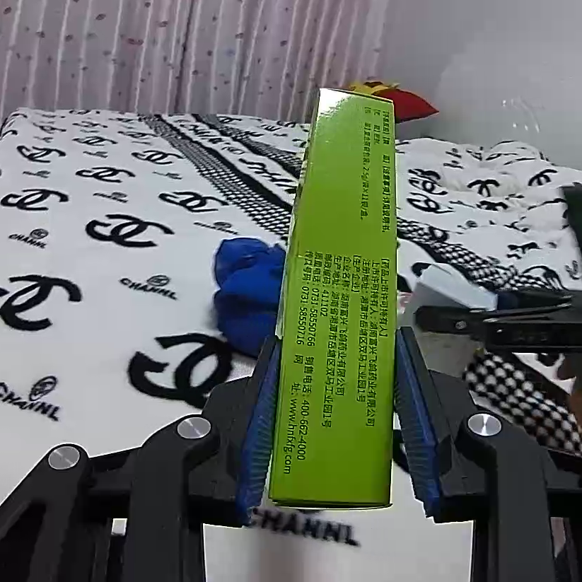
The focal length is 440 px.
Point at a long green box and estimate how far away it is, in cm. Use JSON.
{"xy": [331, 457], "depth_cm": 9.7}
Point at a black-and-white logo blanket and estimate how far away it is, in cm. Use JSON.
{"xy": [60, 317], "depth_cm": 32.7}
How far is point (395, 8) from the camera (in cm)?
262.7
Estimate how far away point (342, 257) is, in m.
0.12
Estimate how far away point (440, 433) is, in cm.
8.1
